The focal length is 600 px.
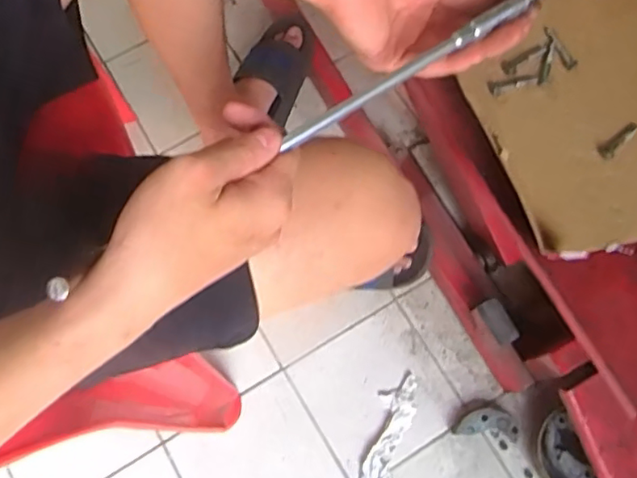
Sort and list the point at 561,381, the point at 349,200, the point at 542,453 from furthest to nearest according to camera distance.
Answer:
the point at 542,453 → the point at 561,381 → the point at 349,200

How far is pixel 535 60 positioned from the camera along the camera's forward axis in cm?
47.6

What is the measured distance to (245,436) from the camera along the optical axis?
84.1 cm

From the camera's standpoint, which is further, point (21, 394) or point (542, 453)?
point (542, 453)

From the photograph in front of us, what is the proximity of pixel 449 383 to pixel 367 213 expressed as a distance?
1.729 ft

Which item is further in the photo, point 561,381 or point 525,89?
point 561,381

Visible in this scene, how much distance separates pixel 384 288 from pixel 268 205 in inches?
23.44

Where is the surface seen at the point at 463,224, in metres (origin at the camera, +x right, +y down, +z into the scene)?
(0.212, -0.021, 0.874)

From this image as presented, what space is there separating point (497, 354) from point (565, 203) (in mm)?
387

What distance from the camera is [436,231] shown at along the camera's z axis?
84.5 centimetres

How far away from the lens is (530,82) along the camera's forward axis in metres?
0.47

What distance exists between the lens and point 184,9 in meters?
0.70

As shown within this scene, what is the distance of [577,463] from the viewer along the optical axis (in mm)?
785

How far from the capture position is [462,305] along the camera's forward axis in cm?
81.3

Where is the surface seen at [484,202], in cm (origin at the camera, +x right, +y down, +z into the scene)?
(22.2, -4.9, 80.0)

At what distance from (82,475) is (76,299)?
66.4cm

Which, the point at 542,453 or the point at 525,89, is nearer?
the point at 525,89

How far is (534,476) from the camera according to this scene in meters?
0.81

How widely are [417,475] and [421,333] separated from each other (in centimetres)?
19.4

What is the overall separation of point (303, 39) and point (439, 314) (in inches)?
18.28

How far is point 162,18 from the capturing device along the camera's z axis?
705 mm

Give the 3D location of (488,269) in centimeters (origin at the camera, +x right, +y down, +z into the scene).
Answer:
(24.1, 4.3, 84.9)

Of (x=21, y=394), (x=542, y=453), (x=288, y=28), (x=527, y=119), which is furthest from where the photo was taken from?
(x=288, y=28)
